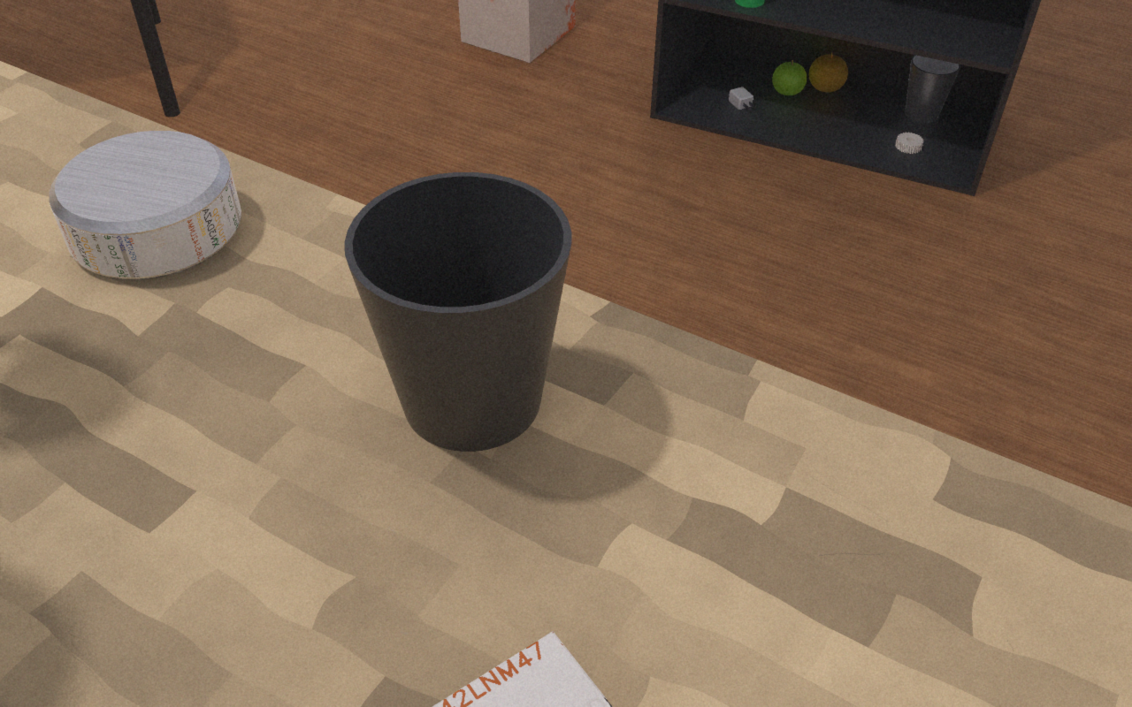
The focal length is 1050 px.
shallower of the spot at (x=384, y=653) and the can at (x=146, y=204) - the spot at (x=384, y=653)
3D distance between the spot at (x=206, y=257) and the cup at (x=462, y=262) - 6 inches
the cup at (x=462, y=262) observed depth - 17 inches
